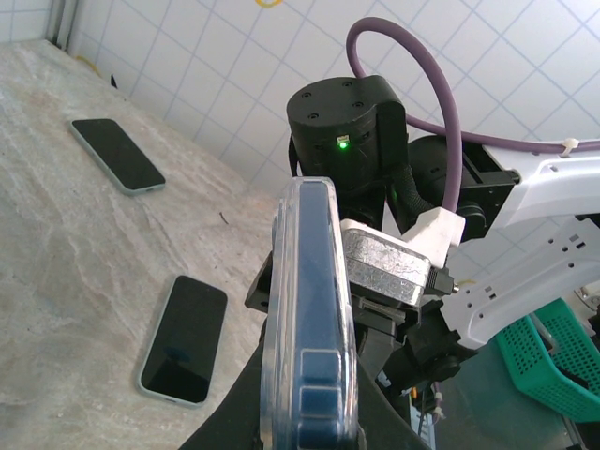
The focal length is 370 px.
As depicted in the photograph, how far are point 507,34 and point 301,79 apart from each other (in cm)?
33.8

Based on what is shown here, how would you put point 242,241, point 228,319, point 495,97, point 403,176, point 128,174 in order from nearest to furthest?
point 403,176 → point 228,319 → point 128,174 → point 242,241 → point 495,97

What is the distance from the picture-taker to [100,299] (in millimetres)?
387

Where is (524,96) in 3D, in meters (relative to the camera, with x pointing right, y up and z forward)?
(0.381, 0.221, 0.614)

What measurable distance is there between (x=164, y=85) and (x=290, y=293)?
2.464ft

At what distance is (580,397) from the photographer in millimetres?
705

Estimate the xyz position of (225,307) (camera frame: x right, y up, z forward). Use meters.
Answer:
(-0.092, -0.100, 0.460)

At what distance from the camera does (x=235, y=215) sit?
2.009 feet

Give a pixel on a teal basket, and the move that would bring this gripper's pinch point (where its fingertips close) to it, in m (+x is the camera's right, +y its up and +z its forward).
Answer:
[562,376], offset (0.484, -0.242, 0.572)

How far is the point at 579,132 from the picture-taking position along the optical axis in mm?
629

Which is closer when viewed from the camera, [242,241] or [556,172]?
[556,172]

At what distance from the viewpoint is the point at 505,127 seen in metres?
0.645

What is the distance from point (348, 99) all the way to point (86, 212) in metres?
0.373

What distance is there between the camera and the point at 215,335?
425 mm

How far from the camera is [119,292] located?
405 millimetres

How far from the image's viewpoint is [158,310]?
1.369 ft

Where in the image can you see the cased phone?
(309, 309)

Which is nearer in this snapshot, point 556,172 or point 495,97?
point 556,172

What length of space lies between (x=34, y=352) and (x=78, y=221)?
0.540ft
